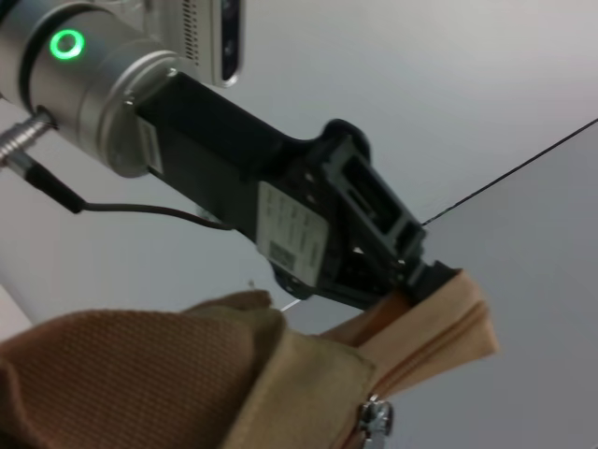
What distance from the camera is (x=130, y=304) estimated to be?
715 millimetres
